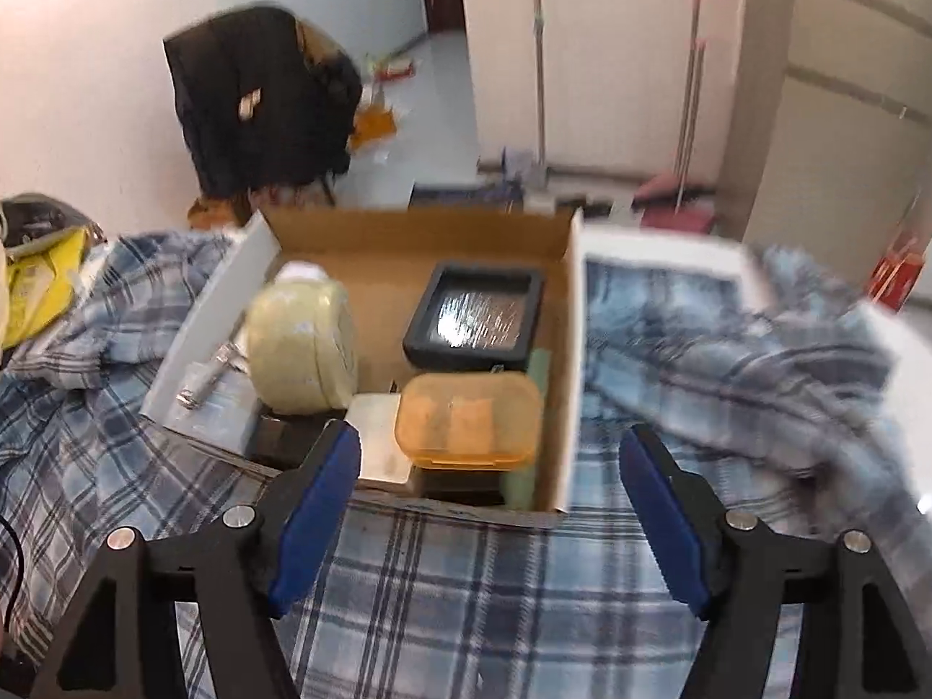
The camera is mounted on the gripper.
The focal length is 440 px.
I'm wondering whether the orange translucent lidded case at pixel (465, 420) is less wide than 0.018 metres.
no
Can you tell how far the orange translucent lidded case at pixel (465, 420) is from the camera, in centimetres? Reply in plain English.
From the viewpoint of this photo, the orange translucent lidded case at pixel (465, 420) is 18.2 centimetres away.
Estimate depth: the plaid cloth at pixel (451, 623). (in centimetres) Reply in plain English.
The distance from the camera to the plaid cloth at pixel (451, 623) is 16.4 centimetres.
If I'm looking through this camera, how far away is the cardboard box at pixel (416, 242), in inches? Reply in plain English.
Seen from the camera, the cardboard box at pixel (416, 242) lies at a depth of 12.2 inches.
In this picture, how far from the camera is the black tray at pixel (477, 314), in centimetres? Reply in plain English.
The z-distance from the camera to the black tray at pixel (477, 314) is 25.7 centimetres.
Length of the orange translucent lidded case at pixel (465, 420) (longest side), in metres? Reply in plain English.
In real life, the orange translucent lidded case at pixel (465, 420) is about 0.063 metres long.
